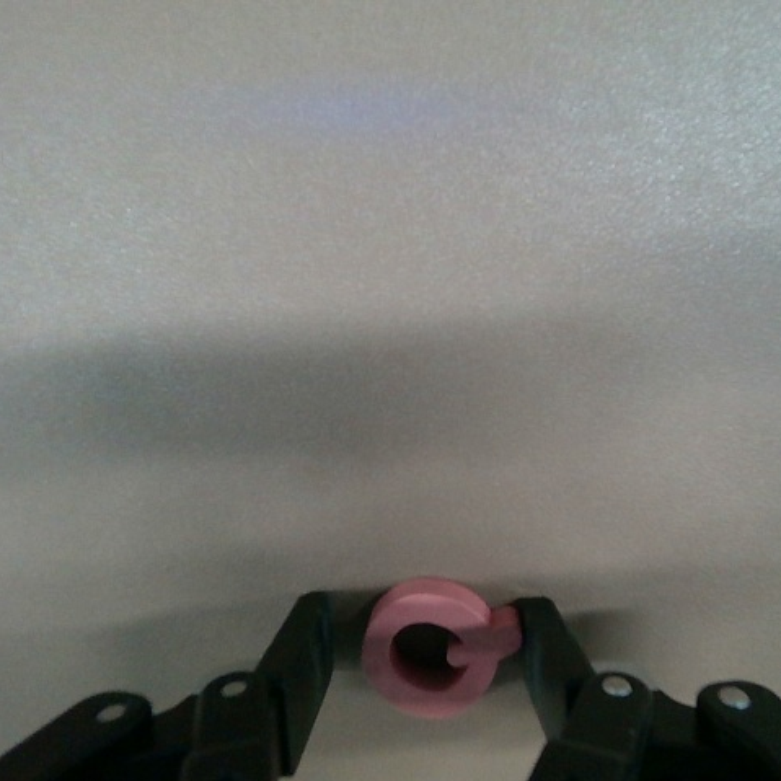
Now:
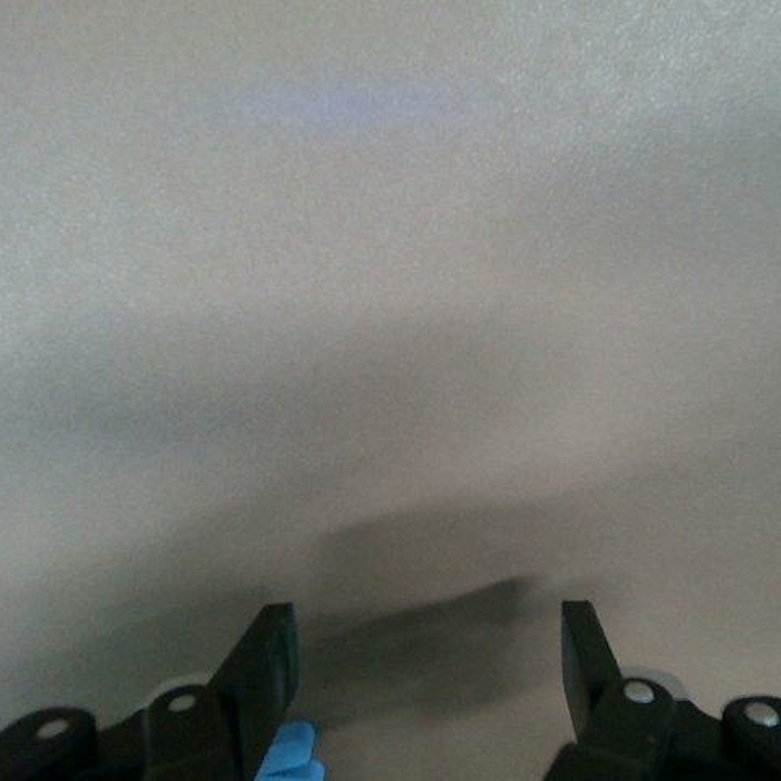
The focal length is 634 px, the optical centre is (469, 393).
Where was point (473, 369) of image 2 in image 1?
[188, 612]
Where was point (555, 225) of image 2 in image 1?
[277, 495]
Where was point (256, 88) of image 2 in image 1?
[3, 321]
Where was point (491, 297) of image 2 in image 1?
[210, 549]
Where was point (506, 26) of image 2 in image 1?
[242, 305]
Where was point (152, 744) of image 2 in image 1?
on the gripper
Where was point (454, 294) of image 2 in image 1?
[174, 539]
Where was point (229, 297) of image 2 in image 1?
out of view
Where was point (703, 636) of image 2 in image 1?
out of view
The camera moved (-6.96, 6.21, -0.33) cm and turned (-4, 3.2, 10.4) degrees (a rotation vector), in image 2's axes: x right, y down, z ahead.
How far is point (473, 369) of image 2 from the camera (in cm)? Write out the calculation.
In image 1: (188, 612)
Lens distortion: small
Corrected for the turn = (188, 612) rotated by (4, -3.2, -10.4) degrees = (193, 618)
Parallax in x = 193 - 473 = -280 px
Pixels from centre = 193 - 469 = -276 px
Depth = (focal length * move right - pixels from centre * move ahead) / parallax = (634 * (-6.96) - (-276) * (-0.33)) / (-280) = (-4412.64 - 91.08) / (-280) = -4503.72 / (-280) = 16.1 cm
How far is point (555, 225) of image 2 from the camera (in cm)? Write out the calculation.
In image 1: (277, 495)
Lens distortion: small
Corrected for the turn = (277, 495) rotated by (4, -3.2, -10.4) degrees = (258, 488)
Parallax in x = 258 - 555 = -297 px
Pixels from centre = 258 - 469 = -211 px
Depth = (focal length * move right - pixels from centre * move ahead) / parallax = (634 * (-6.96) - (-211) * (-0.33)) / (-297) = (-4412.64 - 69.63) / (-297) = -4482.27 / (-297) = 15.1 cm
